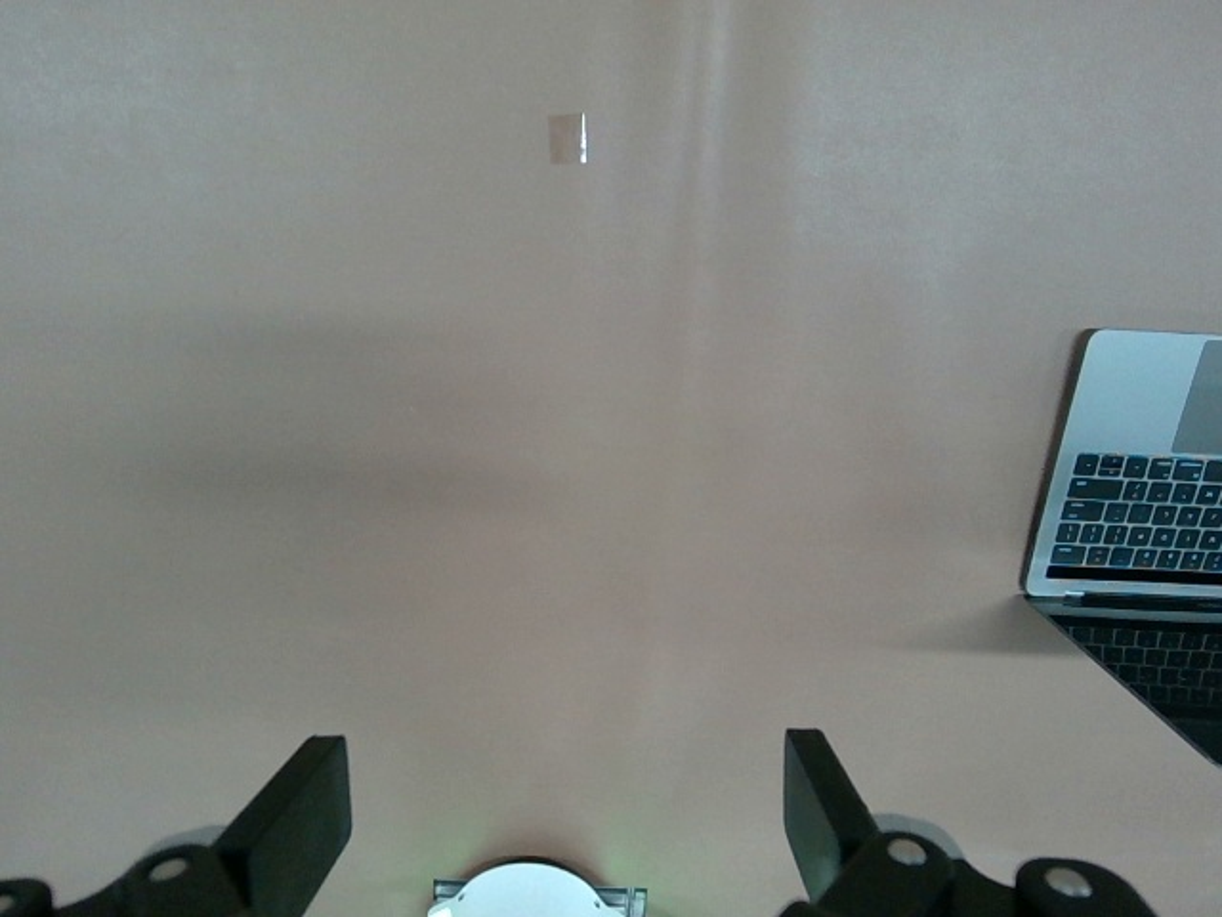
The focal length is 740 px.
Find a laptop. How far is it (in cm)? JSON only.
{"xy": [1121, 568], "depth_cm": 57.6}
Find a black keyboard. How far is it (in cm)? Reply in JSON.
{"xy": [1138, 514], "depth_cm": 56.1}
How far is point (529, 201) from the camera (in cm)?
49.4
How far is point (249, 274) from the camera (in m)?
0.51
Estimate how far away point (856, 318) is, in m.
0.52
